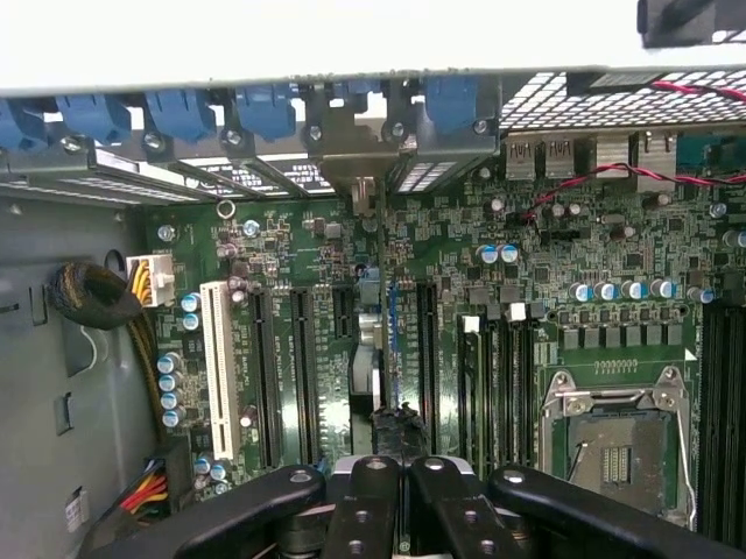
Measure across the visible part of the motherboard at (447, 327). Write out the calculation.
True span ≈ 27.4 cm
Opposite edges: (158, 310), (702, 342)
Apparent span = √((702 - 158)² + (342 - 310)²) = 545 px
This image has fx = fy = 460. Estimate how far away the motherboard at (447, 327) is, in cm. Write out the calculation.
Depth = focal length × true span / apparent span = 460 × 27.4 / 545 = 23.1 cm
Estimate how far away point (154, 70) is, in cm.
7.3
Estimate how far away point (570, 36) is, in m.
0.07
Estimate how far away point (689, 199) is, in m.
0.22
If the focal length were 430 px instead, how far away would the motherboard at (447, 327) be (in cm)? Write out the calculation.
Depth = focal length × true span / apparent span = 430 × 27.4 / 545 = 21.6 cm
